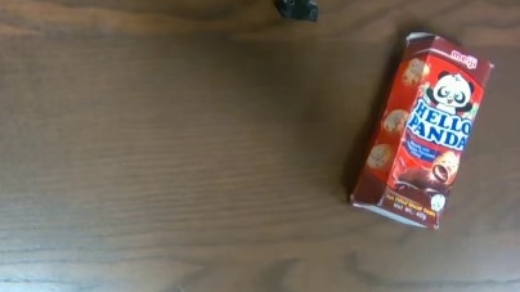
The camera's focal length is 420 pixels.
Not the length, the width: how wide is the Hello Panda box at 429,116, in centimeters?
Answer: about 7 centimeters
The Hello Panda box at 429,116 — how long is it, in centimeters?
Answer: about 14 centimeters
